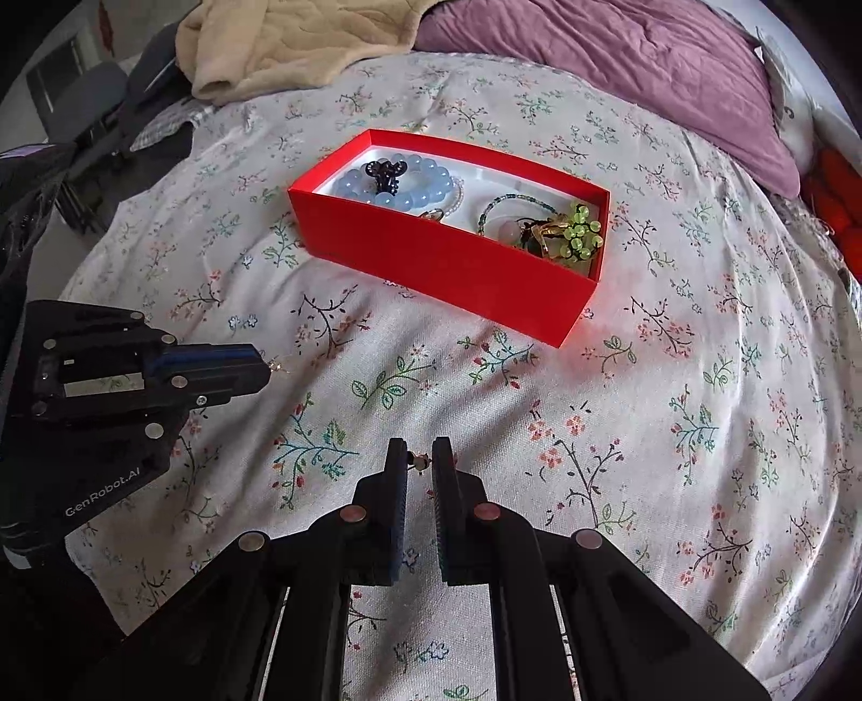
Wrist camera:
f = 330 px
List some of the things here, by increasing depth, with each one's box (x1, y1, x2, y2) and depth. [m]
- red box: [287, 129, 610, 347], 0.159 m
- pearl bracelet: [334, 153, 455, 212], 0.191 m

